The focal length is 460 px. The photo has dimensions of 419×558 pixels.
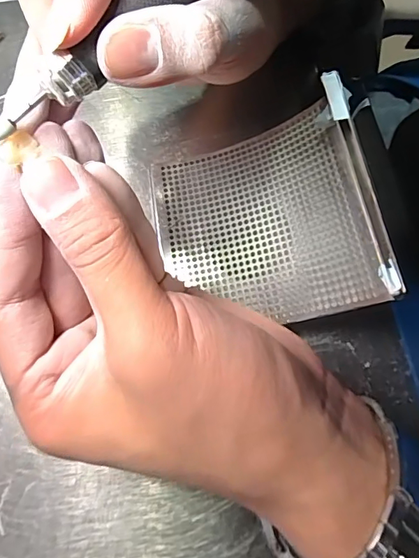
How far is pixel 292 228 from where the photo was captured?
0.762 ft

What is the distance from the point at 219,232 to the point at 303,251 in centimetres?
4.7

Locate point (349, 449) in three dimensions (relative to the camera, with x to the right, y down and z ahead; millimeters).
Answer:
(40, 46, 155)

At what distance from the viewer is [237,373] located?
0.138 meters

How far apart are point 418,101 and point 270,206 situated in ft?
1.034

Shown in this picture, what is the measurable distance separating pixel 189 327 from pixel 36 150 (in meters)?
0.070

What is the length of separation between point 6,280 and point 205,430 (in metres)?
0.070

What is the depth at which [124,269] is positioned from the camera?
0.437 ft

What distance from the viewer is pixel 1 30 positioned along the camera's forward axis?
0.279 m

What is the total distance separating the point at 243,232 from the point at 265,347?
0.353ft

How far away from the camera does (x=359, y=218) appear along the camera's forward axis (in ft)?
0.680

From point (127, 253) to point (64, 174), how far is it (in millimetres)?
30

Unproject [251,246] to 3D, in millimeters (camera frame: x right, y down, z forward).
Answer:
(21, -21, 243)

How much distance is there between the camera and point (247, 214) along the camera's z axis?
24.6 cm

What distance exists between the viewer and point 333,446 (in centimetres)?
15.2

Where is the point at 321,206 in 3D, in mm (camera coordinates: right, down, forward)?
(53, -38, 221)

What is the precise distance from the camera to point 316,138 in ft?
0.728

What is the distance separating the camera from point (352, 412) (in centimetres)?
17.0
